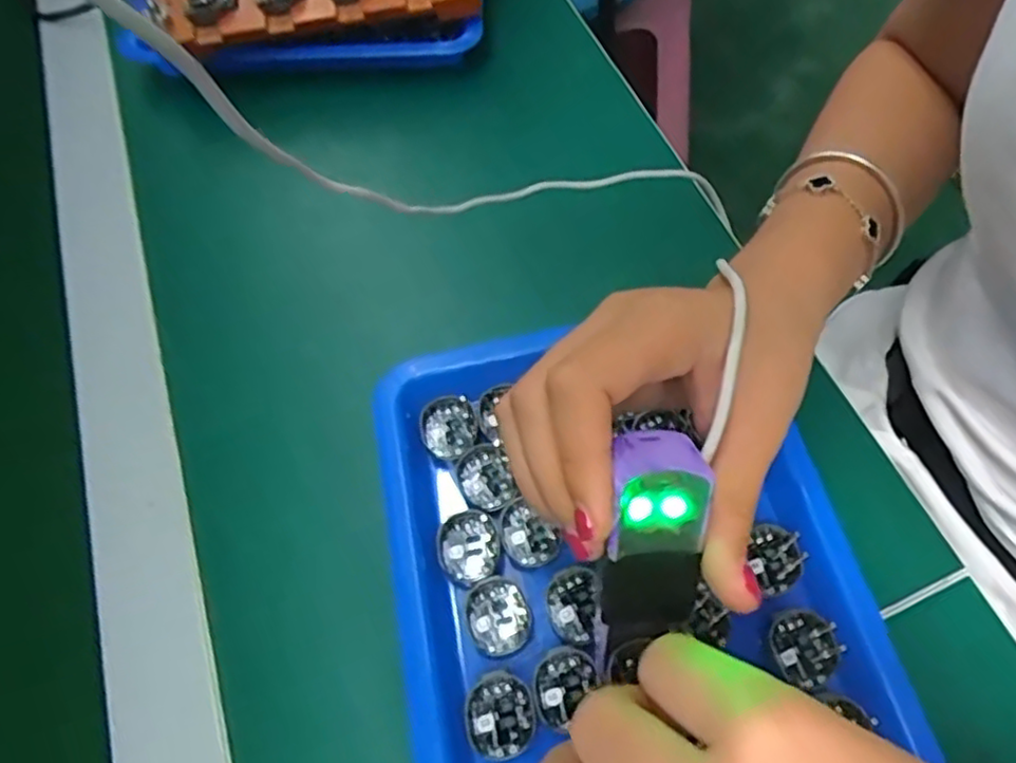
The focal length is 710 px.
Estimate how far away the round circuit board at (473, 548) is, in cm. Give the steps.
Endpoints: (469, 508), (469, 587)
Actual size ≈ 3.2 cm
Apparent size = 587 - 508 = 79 px
Depth = focal length * actual size / apparent size = 710 * 3.2 / 79 = 28.8 cm
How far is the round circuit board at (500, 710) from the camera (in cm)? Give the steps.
Endpoints: (500, 670), (500, 761)
Actual size ≈ 3.3 cm
Apparent size = 761 - 670 = 91 px
Depth = focal length * actual size / apparent size = 710 * 3.3 / 91 = 25.7 cm
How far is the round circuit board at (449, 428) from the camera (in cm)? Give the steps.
Endpoints: (450, 395), (450, 462)
Actual size ≈ 3.0 cm
Apparent size = 462 - 395 = 67 px
Depth = focal length * actual size / apparent size = 710 * 3.0 / 67 = 31.8 cm
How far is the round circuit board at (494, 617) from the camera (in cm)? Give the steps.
Endpoints: (498, 576), (498, 658)
Actual size ≈ 3.2 cm
Apparent size = 658 - 576 = 82 px
Depth = focal length * actual size / apparent size = 710 * 3.2 / 82 = 27.7 cm
